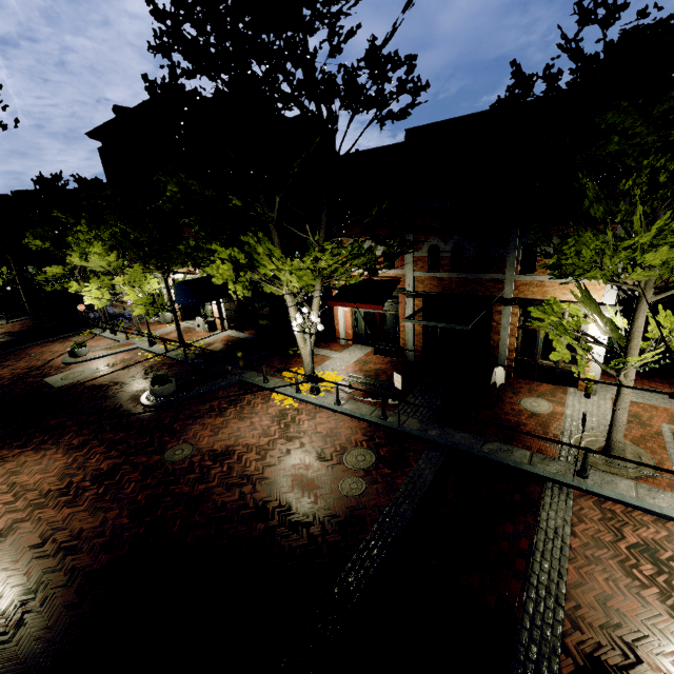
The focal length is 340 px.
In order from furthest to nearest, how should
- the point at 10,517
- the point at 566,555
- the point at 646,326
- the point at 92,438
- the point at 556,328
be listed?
the point at 646,326 > the point at 92,438 > the point at 10,517 > the point at 556,328 > the point at 566,555

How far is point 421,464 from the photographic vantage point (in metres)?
9.76

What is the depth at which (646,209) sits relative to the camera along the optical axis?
21.4ft

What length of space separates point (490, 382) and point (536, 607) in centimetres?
832

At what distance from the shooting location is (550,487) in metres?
8.63

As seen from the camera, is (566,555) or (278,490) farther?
(278,490)

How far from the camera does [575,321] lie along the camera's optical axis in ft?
28.0

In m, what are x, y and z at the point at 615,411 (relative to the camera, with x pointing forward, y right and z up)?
(8.84, 7.31, -1.95)

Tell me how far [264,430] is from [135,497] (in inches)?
165

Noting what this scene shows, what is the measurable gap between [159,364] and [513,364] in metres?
17.8

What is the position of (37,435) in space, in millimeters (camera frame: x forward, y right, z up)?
(12938, -11502, -3780)

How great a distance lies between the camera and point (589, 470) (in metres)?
8.88

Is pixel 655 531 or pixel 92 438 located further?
pixel 92 438

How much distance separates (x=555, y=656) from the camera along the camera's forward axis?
5441 mm

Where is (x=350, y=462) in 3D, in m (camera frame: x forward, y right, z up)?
(10.08, 0.39, -3.76)

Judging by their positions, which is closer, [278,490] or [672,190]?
[672,190]

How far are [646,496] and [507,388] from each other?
5.53 m

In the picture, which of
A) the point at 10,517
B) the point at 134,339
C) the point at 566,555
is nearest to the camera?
the point at 566,555

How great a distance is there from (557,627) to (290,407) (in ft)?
31.9

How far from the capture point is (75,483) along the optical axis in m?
10.2

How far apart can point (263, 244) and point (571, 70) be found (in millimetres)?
8745

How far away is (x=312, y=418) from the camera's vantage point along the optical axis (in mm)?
12492

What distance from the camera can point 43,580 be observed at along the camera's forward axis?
7.38 m
